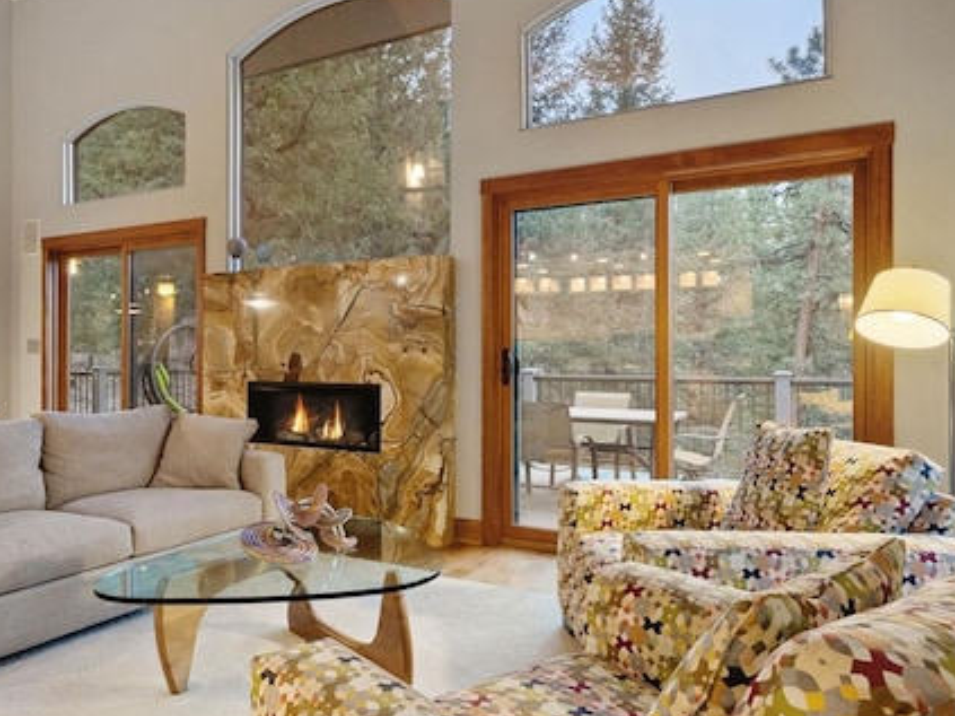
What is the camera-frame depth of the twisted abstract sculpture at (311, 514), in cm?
281.4
